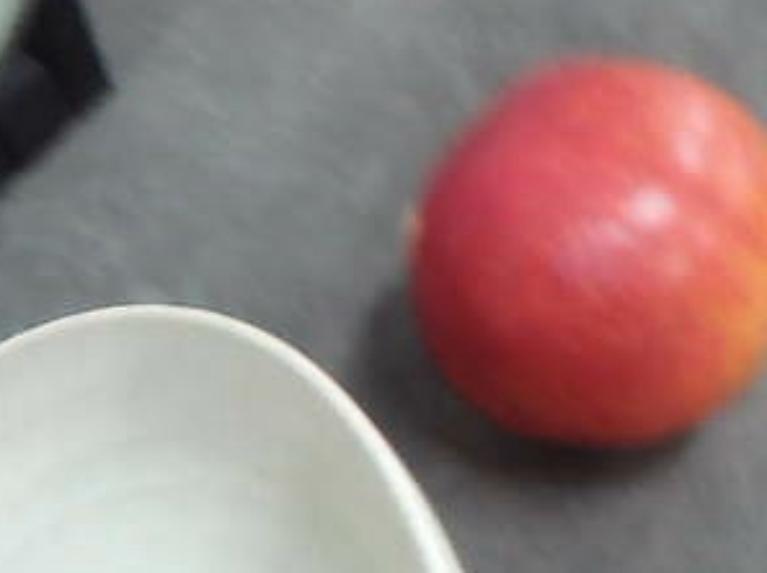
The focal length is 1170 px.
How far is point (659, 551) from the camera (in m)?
0.264
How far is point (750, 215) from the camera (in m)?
0.230
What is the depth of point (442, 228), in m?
0.237
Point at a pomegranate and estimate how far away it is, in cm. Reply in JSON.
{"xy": [613, 272], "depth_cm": 22.0}
